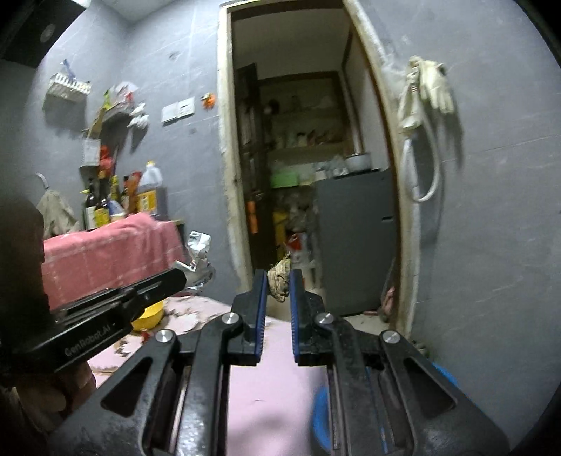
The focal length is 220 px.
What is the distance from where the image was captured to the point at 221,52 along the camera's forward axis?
77.0cm

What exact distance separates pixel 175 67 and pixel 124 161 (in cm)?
55.5

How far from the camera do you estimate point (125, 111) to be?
78.1cm

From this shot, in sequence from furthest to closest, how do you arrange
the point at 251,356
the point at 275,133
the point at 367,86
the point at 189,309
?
the point at 275,133, the point at 367,86, the point at 189,309, the point at 251,356

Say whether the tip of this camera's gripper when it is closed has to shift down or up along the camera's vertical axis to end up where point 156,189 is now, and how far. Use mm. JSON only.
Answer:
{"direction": "up", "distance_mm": 161}

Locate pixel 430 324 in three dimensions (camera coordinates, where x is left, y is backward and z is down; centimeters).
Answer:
(-71.3, -72.6, 46.9)

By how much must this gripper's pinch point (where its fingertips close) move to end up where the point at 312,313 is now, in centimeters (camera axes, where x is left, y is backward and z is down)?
(-1.4, 4.5, 0.2)

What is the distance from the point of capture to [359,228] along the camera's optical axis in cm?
114.5

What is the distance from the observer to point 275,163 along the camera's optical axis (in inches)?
82.69

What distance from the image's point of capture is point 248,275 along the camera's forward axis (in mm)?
886

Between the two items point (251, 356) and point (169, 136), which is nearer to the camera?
point (251, 356)

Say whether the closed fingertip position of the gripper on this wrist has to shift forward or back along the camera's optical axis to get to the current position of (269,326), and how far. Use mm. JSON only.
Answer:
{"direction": "forward", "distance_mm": 315}

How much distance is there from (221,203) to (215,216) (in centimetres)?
5.6

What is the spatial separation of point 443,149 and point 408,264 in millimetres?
494

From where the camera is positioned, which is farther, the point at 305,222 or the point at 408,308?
the point at 305,222

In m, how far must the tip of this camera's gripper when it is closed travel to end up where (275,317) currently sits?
1.413

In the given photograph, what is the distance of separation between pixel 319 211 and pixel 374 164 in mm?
765

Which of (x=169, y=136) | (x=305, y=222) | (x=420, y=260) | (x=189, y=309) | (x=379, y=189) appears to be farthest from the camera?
(x=305, y=222)

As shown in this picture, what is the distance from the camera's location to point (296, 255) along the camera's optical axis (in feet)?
5.712

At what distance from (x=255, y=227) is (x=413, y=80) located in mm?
1441

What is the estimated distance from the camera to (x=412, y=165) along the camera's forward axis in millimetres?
710

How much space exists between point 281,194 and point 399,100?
1410mm

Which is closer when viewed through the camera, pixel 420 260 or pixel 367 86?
pixel 420 260

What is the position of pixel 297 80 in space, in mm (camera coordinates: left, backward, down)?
(-230, -1914, -1509)

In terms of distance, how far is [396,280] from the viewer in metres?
0.875

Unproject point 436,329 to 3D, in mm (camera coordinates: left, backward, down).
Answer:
(-705, -664, 470)

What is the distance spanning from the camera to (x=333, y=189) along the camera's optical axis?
1.136 m
